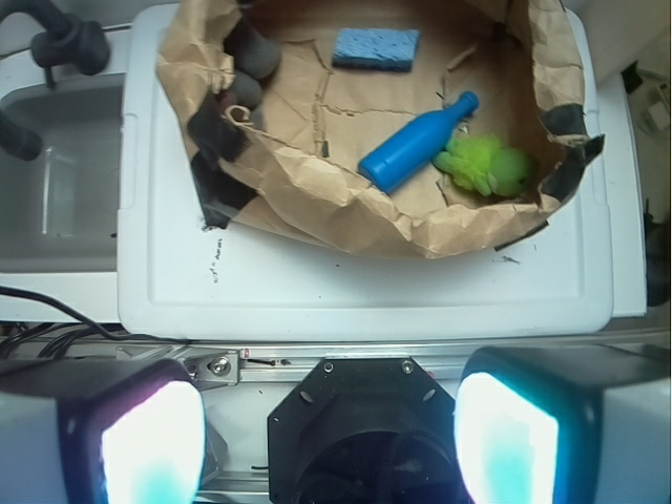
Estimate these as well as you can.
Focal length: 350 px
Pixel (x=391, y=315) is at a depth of 27.8 cm.
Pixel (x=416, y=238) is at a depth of 16.6 cm.
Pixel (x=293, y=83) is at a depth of 28.7 cm.
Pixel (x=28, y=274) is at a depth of 29.7 cm.
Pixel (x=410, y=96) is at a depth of 28.7 cm.
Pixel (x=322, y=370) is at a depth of 26.1 cm.
